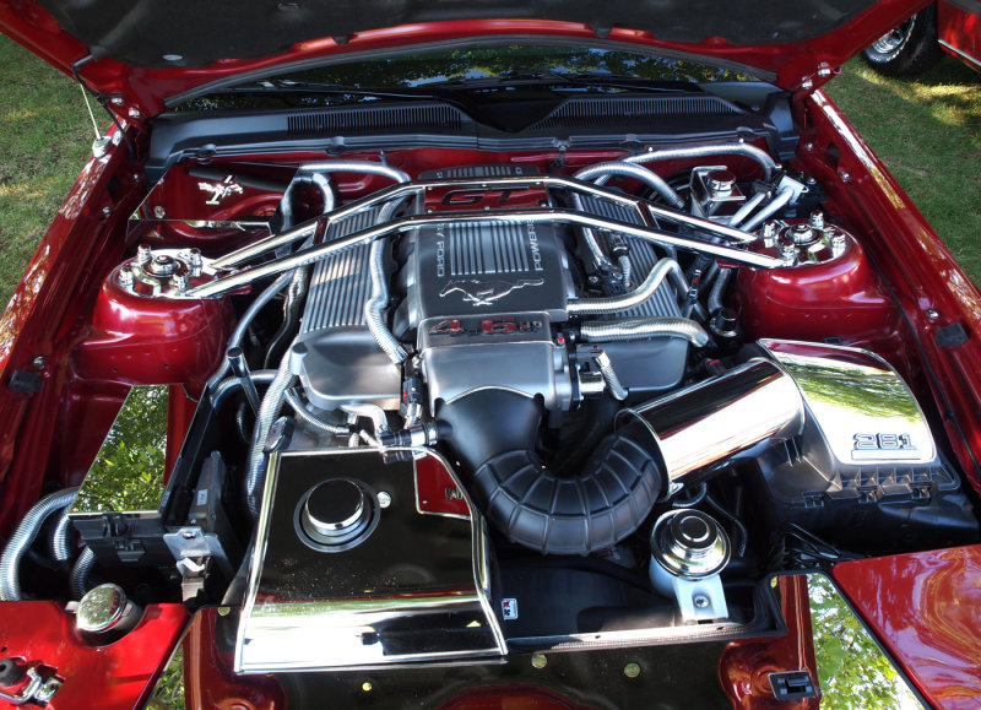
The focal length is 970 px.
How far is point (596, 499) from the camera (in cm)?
114.8
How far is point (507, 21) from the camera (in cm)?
155.7
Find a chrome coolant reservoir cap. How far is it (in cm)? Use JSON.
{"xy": [336, 514], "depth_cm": 111.0}
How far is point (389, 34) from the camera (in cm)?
155.5
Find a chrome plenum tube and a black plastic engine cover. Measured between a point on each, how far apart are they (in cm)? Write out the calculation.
Chrome plenum tube: at (724, 417), depth ≈ 124.4 cm
Black plastic engine cover: at (488, 271), depth ≈ 134.7 cm
Difference across the image ≈ 36.2 cm
Depth difference = 134.7 − 124.4 = 10.3 cm
Distance = √(difference across the image² + depth difference²) = √(36.2² + 10.3²) = 37.6 cm
